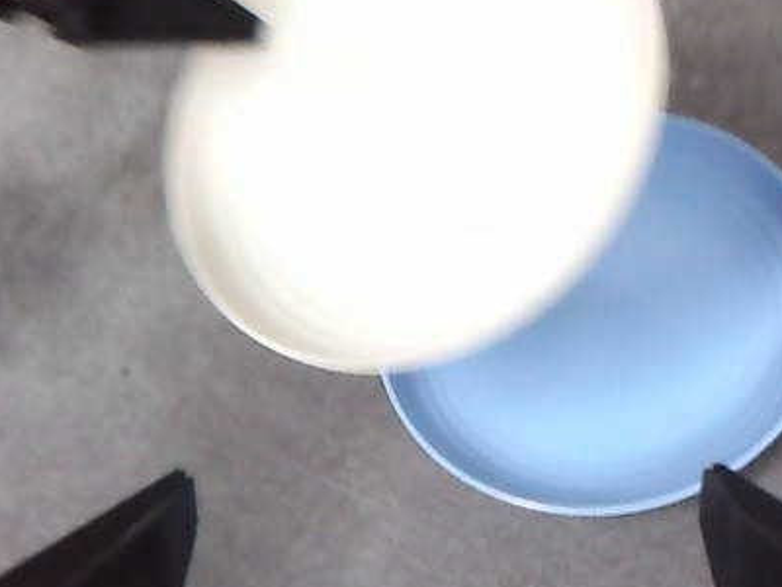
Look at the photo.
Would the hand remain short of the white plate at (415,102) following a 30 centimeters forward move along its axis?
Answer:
No.
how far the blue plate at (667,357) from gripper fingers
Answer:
approx 28.1 centimeters
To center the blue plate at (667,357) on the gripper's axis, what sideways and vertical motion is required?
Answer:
In the gripper frame, pointing the fingers straight at the blue plate at (667,357) calls for a shift of 9.6 centimeters to the right and 9.8 centimeters down.
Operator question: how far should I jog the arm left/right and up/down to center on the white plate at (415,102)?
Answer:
1.3 centimeters to the left and 1.5 centimeters up should do it.
